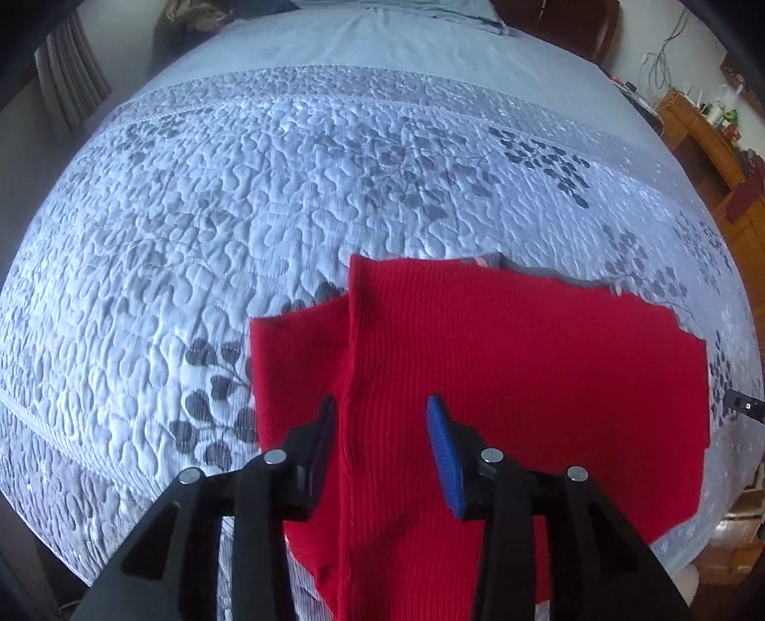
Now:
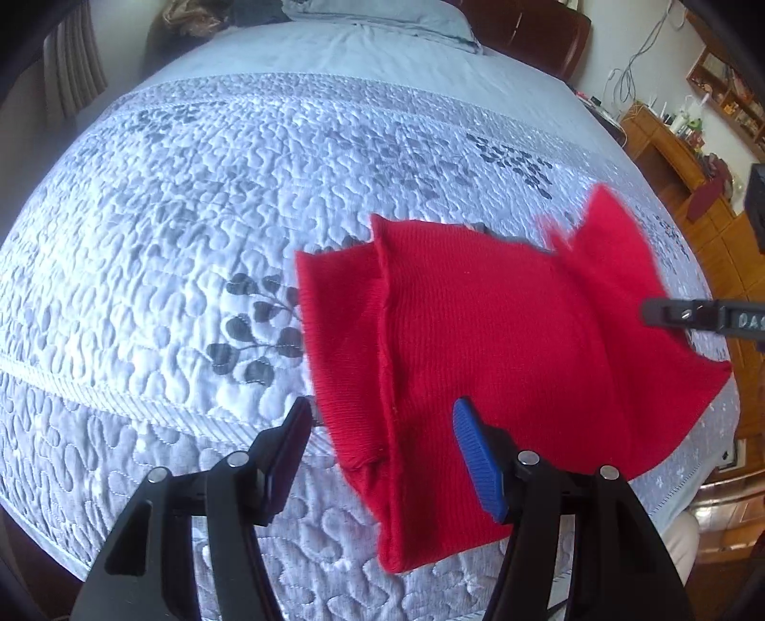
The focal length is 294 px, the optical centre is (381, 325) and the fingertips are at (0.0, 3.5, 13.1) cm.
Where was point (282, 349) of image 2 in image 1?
[240, 432]
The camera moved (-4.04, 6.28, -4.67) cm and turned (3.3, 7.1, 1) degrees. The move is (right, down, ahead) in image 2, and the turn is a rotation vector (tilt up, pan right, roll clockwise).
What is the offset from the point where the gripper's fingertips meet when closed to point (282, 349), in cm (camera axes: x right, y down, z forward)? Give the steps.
Match in image 1: (240, 432)
Lens distortion: too large to triangulate
Depth ≈ 19.2 cm
Right of the camera ≈ -6.7 cm
Down from the camera ≈ 1.6 cm
Offset = (right, down, depth) - fingertips = (-6.7, 1.6, 19.2) - (0.0, 3.5, 13.1) = (-6.7, -1.9, 6.1) cm
If I closed now, would that point be between the fingertips? no
